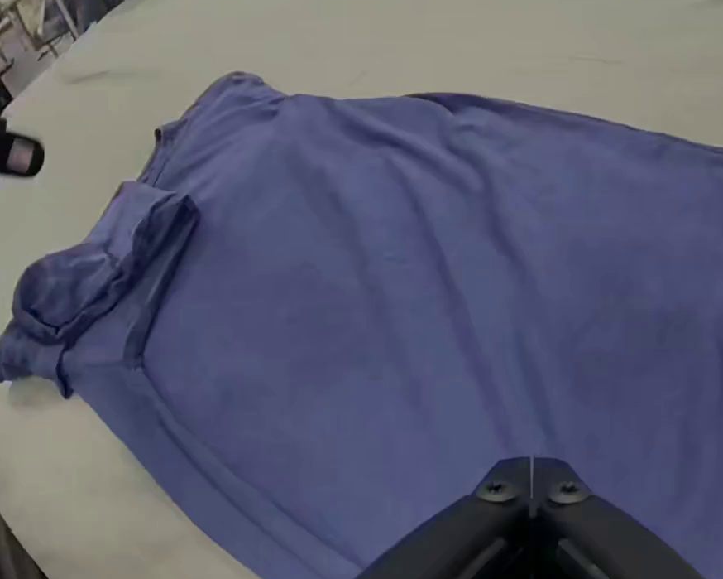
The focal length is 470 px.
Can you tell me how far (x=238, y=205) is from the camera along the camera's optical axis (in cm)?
37.6

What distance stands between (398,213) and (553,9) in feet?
1.118

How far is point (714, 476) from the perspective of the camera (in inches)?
6.61

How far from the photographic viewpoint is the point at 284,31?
0.574 meters

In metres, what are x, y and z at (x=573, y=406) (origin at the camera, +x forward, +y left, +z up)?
(0.213, -0.102, -0.060)

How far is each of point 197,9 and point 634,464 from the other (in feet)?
3.106

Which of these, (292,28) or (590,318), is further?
(292,28)

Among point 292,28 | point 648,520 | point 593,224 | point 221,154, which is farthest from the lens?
point 292,28

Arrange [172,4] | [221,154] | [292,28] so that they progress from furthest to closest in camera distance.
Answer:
[172,4] > [292,28] > [221,154]

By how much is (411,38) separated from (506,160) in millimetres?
242

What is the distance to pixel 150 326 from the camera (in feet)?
1.133

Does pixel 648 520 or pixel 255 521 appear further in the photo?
pixel 255 521

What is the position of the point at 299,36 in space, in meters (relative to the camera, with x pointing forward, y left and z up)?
(0.547, 0.097, 0.309)

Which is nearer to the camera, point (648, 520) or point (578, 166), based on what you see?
point (648, 520)

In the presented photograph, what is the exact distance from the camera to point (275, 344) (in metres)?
0.294

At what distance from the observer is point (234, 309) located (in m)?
0.321

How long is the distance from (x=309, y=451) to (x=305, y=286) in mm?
106

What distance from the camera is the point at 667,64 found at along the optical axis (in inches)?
13.26

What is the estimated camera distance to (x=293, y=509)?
237 mm

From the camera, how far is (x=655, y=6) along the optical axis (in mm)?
400

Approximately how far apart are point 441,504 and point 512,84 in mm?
340

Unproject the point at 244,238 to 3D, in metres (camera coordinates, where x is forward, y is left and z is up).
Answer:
(0.352, 0.089, 0.036)

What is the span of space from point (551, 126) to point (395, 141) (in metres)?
0.123
